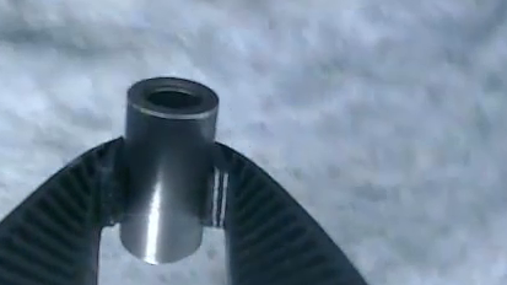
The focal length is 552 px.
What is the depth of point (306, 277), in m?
0.088
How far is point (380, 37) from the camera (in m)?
0.161
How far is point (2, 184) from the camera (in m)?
0.193
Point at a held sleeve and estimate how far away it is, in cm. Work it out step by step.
Location: (169, 144)
Edge pixels: (162, 264), (185, 79)
Size in the image = √((185 - 162)² + (264 - 79)²) = 186 px
Real size ≈ 3.9 cm
Depth = focal length × real size / size in the image = 552 × 3.9 / 186 = 11.6 cm
